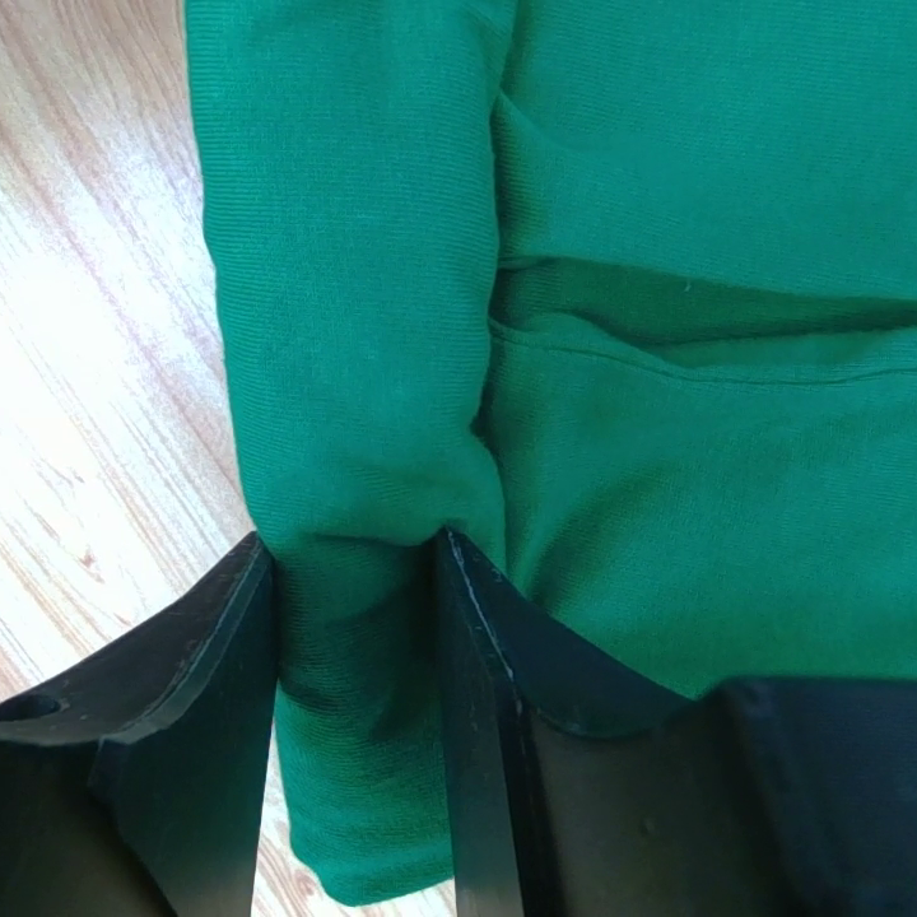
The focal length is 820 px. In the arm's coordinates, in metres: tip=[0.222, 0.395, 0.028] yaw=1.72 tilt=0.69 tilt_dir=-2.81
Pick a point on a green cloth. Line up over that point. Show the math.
Green cloth: pixel (702, 269)
Where the gripper would land: (351, 550)
Gap right in the picture ≈ 0.057 m
Gap up in the picture ≈ 0.049 m
Picture right, in the arm's axes = (cos(yaw), sin(yaw)) = (cos(1.72), sin(1.72)) = (-0.149, 0.989)
Picture up, in the arm's axes = (-sin(yaw), cos(yaw)) = (-0.989, -0.149)
Move = gap right * picture right + gap up * picture up = 0.057 * (-0.149, 0.989) + 0.049 * (-0.989, -0.149) = (-0.057, 0.049) m
Target = tip + move = (0.222, 0.395) + (-0.057, 0.049) = (0.165, 0.444) m
Distance to move = sqrt((-0.057)^2 + 0.049^2) = 0.075 m
Lined up to begin with (within 0.02 m)? 0.075 >= 0.02, so no
